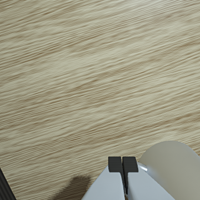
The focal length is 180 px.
From the camera, the surface at column 40, row 4 is more distant than the mug @ column 184, row 173 by 2.4 cm.
From the viewpoint of this photo, the surface at column 77, row 12 is 18.5 cm away.
Between the surface at column 180, row 191 and the surface at column 76, row 39, the more distant from the lens is the surface at column 76, row 39.
The surface at column 33, row 45 lies at roughly 19.2 cm from the camera.
The estimated depth of the surface at column 175, row 72 from the camera is 20.0 cm.
